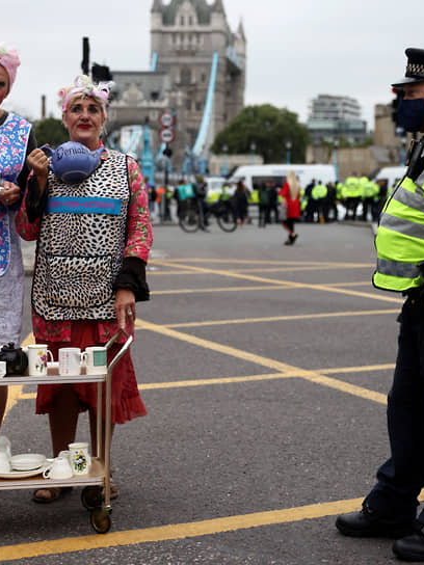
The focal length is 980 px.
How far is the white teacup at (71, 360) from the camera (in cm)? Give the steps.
Edge pixels: (70, 347), (70, 376)
True size ~ 11.2 cm
Size in the image = 376 - 347 = 29 px
Distance from the camera = focal length * true size / size in the image = 980 * 11.2 / 29 = 378.5 cm
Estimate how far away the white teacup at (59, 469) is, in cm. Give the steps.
Edge pixels: (42, 473), (72, 473)
True size ~ 12.1 cm
Size in the image = 72 - 42 = 30 px
Distance from the camera = focal length * true size / size in the image = 980 * 12.1 / 30 = 395.3 cm
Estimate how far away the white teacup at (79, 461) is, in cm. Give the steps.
Edge pixels: (76, 442), (83, 474)
True size ~ 13.4 cm
Size in the image = sqrt((83 - 76)**2 + (474 - 442)**2) = 33 px
Distance from the camera = focal length * true size / size in the image = 980 * 13.4 / 33 = 397.9 cm
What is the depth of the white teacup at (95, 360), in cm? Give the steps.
Edge pixels: (95, 346), (95, 374)
True size ~ 11.2 cm
Size in the image = 374 - 346 = 28 px
Distance from the camera = focal length * true size / size in the image = 980 * 11.2 / 28 = 392.0 cm
